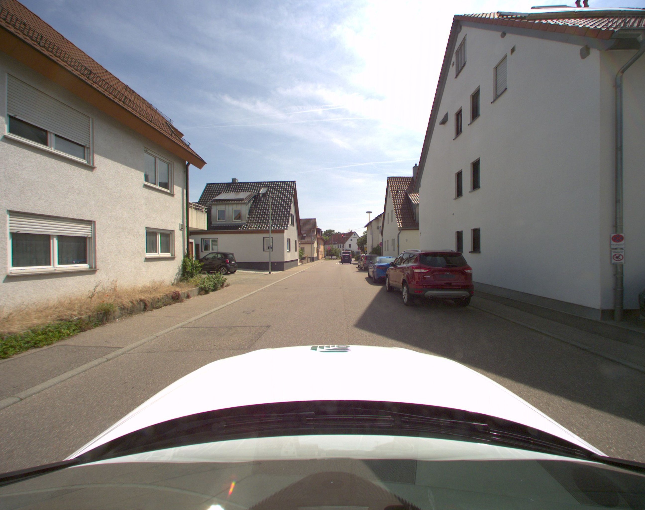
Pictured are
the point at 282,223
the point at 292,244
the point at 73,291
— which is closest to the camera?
the point at 73,291

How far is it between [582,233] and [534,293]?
212 centimetres

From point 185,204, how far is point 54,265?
524 centimetres

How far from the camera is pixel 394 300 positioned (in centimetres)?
785

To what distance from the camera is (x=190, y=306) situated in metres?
7.30

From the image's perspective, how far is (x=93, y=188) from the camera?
6.43 meters

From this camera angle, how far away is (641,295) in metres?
4.93

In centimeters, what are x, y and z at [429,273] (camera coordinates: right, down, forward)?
(262, 50, 617)

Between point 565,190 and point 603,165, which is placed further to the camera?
point 565,190

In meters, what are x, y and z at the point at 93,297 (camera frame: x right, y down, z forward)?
(-5.41, 1.01, 5.59)

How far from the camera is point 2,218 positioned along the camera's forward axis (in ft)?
15.4

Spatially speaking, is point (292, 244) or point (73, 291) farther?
point (292, 244)

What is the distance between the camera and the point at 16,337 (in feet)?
12.7

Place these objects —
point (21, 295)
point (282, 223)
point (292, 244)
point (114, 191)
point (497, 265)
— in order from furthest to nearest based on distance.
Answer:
1. point (292, 244)
2. point (282, 223)
3. point (497, 265)
4. point (114, 191)
5. point (21, 295)

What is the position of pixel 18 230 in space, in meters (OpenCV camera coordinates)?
(-6.31, -0.47, 4.93)

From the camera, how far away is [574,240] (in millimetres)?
5769

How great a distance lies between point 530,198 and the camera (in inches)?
278

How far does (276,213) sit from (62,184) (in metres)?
18.8

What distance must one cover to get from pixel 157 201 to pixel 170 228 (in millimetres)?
1129

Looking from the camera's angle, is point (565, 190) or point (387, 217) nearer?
point (565, 190)

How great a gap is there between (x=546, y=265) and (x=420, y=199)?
34.8 ft

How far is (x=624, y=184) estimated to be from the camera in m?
5.22

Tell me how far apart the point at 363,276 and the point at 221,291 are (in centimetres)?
1007
